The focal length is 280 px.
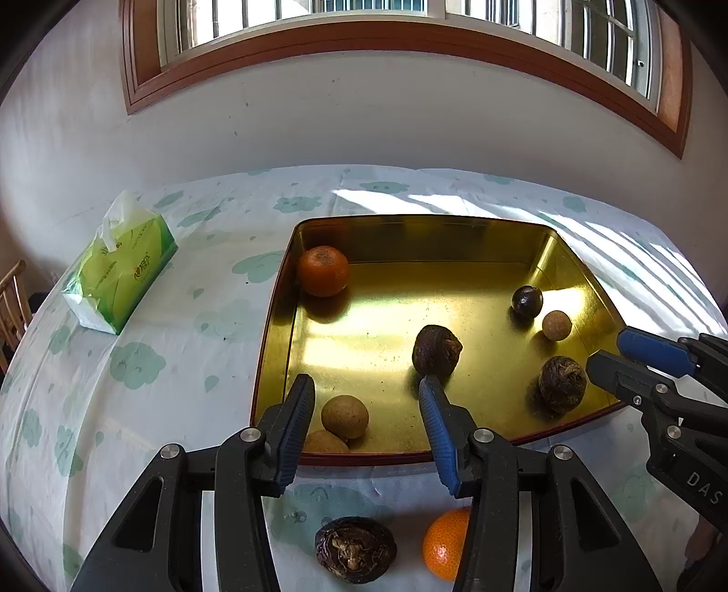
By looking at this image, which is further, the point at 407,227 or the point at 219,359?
the point at 407,227

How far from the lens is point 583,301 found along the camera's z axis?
184 mm

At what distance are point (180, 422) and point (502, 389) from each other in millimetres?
217

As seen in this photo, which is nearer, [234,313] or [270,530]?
[270,530]

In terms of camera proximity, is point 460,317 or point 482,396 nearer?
point 482,396

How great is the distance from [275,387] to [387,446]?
71mm

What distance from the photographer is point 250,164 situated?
0.544m

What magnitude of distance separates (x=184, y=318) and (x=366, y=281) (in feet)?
0.542

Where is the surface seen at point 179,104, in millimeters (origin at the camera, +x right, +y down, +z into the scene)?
(-437, -478, 414)

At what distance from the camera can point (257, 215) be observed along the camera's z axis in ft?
1.064

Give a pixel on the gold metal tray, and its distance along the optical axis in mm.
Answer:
(423, 223), 220 mm

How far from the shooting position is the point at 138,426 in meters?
0.139

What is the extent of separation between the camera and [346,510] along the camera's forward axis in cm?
12.0

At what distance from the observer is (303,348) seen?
0.189 m

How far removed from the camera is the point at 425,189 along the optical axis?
364 mm

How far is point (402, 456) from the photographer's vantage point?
3.81 inches

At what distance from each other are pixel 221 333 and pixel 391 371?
0.133m

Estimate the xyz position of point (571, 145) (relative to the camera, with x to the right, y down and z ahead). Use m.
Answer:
(0.467, -0.371, 0.425)
